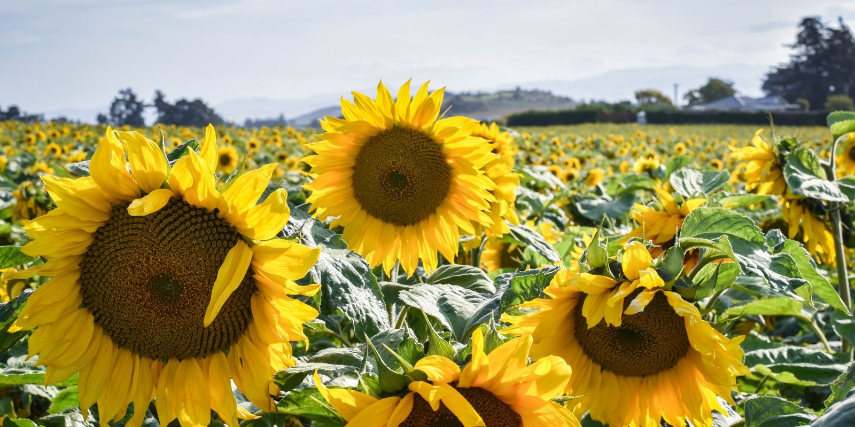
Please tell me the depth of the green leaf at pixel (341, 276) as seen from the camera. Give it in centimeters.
128 cm
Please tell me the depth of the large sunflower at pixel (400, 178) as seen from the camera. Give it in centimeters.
134 cm
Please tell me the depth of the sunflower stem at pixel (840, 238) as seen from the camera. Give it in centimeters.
139 cm
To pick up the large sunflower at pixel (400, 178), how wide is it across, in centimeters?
24 cm
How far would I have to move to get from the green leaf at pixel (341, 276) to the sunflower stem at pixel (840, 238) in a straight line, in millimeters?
688 mm
